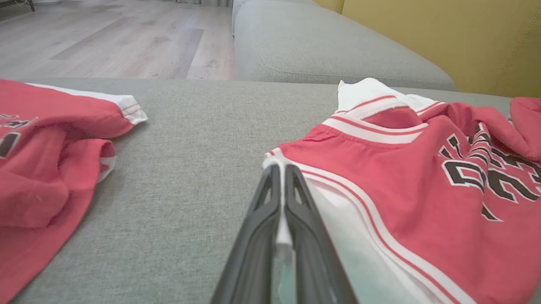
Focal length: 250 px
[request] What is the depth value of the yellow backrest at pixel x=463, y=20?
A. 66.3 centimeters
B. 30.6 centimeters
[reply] A
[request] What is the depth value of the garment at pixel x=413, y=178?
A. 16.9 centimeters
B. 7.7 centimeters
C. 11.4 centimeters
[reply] A
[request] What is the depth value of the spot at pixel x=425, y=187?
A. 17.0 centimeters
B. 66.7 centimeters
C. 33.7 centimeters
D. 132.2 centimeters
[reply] A
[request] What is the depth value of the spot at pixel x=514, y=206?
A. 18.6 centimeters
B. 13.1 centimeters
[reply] A
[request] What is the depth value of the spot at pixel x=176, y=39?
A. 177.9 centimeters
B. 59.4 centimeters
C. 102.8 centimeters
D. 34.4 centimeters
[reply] A
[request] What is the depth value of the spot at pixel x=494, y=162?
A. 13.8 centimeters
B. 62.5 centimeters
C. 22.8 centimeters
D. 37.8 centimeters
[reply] C
